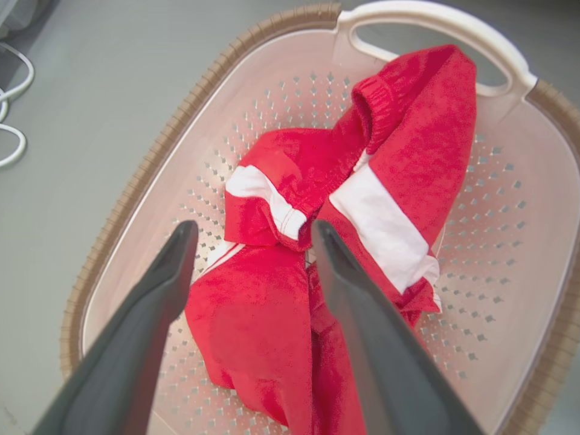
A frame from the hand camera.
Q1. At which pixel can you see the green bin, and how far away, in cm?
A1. I can't see the green bin here.

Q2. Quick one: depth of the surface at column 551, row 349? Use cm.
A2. The depth is 14.1 centimetres.

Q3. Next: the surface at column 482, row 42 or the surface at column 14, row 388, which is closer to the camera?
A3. The nearer one is the surface at column 482, row 42.

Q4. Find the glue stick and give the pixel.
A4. There isn't a glue stick in this view.

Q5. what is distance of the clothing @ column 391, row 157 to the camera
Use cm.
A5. The clothing @ column 391, row 157 sits about 19.0 centimetres away.

